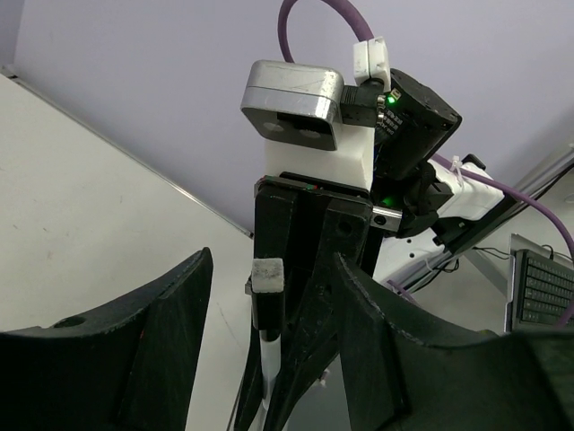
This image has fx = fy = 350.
Pixel (x=434, y=197) is how far from pixel (x=352, y=384) in cm? Round it. Tell me briefly.

Around 24 cm.

depth of pixel (x=190, y=24)
(Unit: cm) Round it. Tell me briefly.

Looks like 66 cm.

Tell me which of pixel (x=352, y=384) and pixel (x=434, y=197) sits nearer to the lens. Tell me briefly.

Pixel (x=352, y=384), I think.

From where this photo was taken, how far away is pixel (x=121, y=20) in cm? Round it. Tell me briefly.

Its depth is about 67 cm.

How far away does pixel (x=409, y=408) sit from the point where this was shot in cm? Round it. Tell me briefly.

That's 6 cm.

